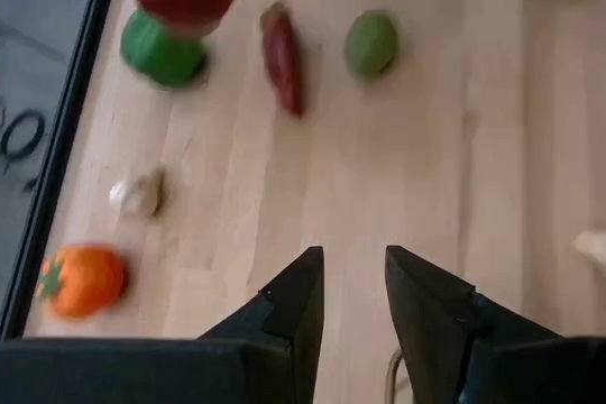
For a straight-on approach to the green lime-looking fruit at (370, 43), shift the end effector 1.4 in to the right and 3.2 in up.
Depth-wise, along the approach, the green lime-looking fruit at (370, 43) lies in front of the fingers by 10.3 in.
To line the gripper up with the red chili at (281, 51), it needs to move 2.0 in to the left.
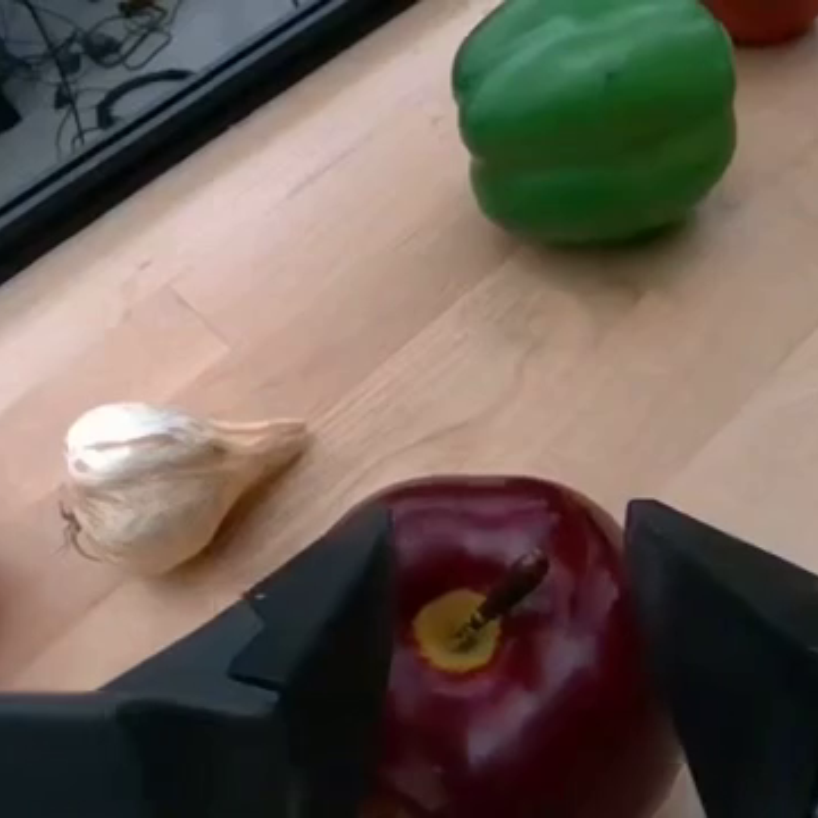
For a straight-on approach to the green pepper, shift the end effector 1.2 in to the right and 2.9 in up.
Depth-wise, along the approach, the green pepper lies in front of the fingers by 4.9 in.
